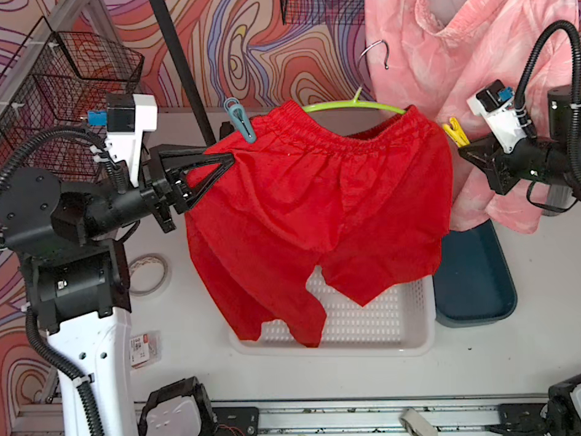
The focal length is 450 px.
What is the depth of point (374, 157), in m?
0.618
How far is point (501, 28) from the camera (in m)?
0.588
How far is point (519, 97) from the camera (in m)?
0.567
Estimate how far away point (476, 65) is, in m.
0.628
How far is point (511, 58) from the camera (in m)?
0.620
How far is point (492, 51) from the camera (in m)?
0.610
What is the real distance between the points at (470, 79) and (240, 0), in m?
0.610
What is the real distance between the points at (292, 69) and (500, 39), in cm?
66.4
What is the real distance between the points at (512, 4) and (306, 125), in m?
0.301
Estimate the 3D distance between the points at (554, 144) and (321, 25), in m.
0.670
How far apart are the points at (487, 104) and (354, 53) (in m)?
0.596
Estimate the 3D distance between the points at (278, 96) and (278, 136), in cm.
71.6
